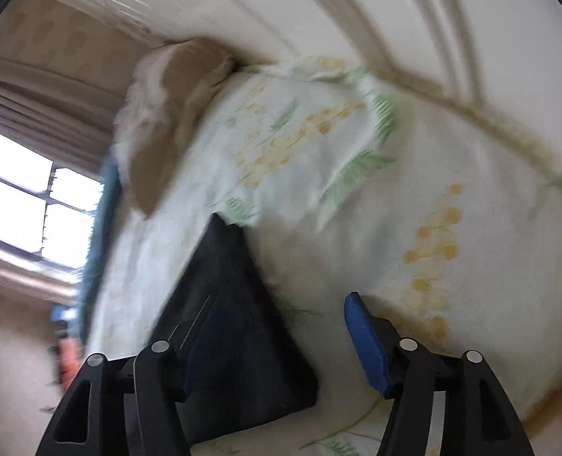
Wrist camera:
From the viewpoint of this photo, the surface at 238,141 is 24.7 centimeters away.
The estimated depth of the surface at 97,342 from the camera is 77.8 centimeters.
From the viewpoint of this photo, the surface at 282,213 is 16.7 centimeters away.
